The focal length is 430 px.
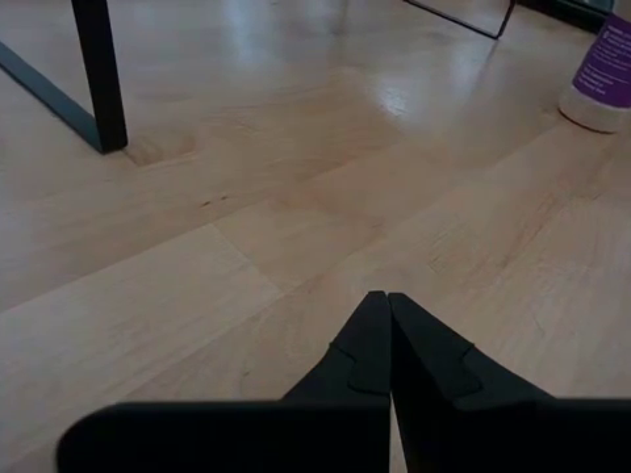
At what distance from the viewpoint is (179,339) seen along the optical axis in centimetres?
13.1

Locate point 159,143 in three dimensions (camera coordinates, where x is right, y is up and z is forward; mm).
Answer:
(-72, 43, 203)

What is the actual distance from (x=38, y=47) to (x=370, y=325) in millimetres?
269

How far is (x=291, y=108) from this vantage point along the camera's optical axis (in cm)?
24.8

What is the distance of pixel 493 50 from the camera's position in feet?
1.323

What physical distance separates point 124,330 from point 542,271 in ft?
0.533

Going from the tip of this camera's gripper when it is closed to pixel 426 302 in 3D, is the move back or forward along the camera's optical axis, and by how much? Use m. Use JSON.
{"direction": "forward", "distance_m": 0.047}

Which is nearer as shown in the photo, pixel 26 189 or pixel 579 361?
pixel 579 361

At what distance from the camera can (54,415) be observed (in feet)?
0.364

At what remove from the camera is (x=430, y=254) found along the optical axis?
0.175 meters

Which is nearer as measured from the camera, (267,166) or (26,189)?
(26,189)

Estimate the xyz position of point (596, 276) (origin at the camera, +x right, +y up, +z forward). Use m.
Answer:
(0.126, -0.018, 0.180)

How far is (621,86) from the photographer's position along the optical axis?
0.890 ft

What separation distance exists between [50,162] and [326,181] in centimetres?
11.5

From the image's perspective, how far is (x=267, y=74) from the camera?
10.91 inches

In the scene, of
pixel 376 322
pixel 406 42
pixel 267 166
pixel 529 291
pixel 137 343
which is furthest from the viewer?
pixel 406 42

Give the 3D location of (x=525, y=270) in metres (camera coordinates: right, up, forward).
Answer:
(0.090, -0.014, 0.176)

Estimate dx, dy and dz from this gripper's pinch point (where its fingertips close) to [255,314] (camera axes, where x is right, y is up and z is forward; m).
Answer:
(-0.038, -0.006, 0.033)

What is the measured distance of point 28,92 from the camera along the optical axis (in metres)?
0.218

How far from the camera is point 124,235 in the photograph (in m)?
0.158

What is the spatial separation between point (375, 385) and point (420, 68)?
31.9 centimetres

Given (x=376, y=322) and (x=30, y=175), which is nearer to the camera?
(x=376, y=322)

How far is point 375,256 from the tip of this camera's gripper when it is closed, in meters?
0.062

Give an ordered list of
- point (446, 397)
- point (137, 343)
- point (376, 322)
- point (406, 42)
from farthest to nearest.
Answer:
1. point (406, 42)
2. point (137, 343)
3. point (376, 322)
4. point (446, 397)

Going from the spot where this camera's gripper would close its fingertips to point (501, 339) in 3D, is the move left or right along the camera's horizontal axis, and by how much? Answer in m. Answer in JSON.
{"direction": "right", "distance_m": 0.048}

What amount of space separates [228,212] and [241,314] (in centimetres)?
5.1

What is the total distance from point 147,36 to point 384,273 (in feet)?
0.778
